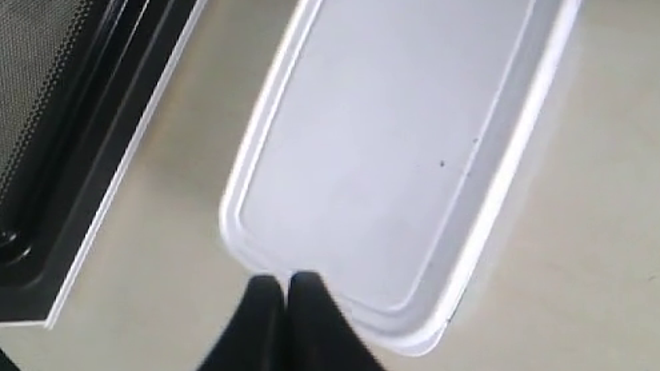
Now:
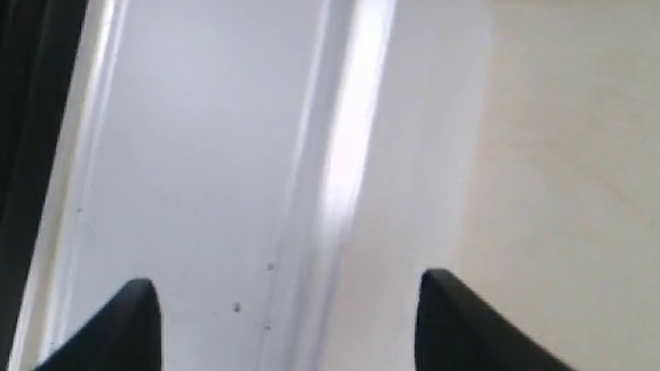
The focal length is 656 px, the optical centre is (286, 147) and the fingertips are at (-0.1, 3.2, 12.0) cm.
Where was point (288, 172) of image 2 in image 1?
[495, 88]
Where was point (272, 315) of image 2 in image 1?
[473, 168]
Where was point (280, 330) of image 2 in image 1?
[478, 178]
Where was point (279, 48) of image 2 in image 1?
[491, 19]
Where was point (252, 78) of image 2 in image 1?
[465, 32]
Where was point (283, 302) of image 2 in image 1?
[483, 161]
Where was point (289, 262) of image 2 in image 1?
[491, 138]
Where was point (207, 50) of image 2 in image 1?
[422, 9]
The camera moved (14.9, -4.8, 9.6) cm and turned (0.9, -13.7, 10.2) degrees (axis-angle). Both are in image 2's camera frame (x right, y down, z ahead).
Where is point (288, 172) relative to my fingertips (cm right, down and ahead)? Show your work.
In image 1: (495, 88)
Lens distortion: small
Corrected for the turn = (495, 88) rotated by (-0.9, 13.7, -10.2) degrees = (669, 37)
Disparity in x = 669 − 288 = 381 px
Pixels from centre = 669 − 286 = 383 px
Depth = (focal length × move right − pixels from centre × move ahead) / disparity = (656 × 14.9 − 383 × 9.6) / 381 = (9774.4 − 3676.8) / 381 = 6097.6 / 381 = 16.0 cm
Right of the camera = (x − centre x) × depth / focal length = (288 − 286) × 16.0 / 656 = 0.0 cm
Down from the camera = (y − centre y) × depth / focal length = (172 − 147) × 16.0 / 656 = 0.6 cm
From the fingertips = (right, down, depth) − fingertips = (0.0, 0.6, 16.0) − (-0.1, 3.2, 12.0) = (0.1, -2.6, 4.0) cm
Would closing now pinch that exact spot? no
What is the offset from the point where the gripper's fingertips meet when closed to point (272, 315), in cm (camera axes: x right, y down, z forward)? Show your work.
In image 1: (473, 168)
Lens distortion: small
Corrected for the turn = (473, 168) rotated by (-0.9, 13.7, -10.2) degrees = (660, 129)
Disparity in x = 660 − 272 = 388 px
Pixels from centre = 660 − 286 = 374 px
Depth = (focal length × move right − pixels from centre × move ahead) / disparity = (656 × 14.9 − 374 × 9.6) / 388 = (9774.4 − 3590.4) / 388 = 6184 / 388 = 15.9 cm
Right of the camera = (x − centre x) × depth / focal length = (272 − 286) × 15.9 / 656 = -0.3 cm
Down from the camera = (y − centre y) × depth / focal length = (315 − 147) × 15.9 / 656 = 4.1 cm
From the fingertips = (right, down, depth) − fingertips = (-0.3, 4.1, 15.9) − (-0.1, 3.2, 12.0) = (-0.2, 0.9, 3.9) cm
Would closing now pinch that exact spot? no
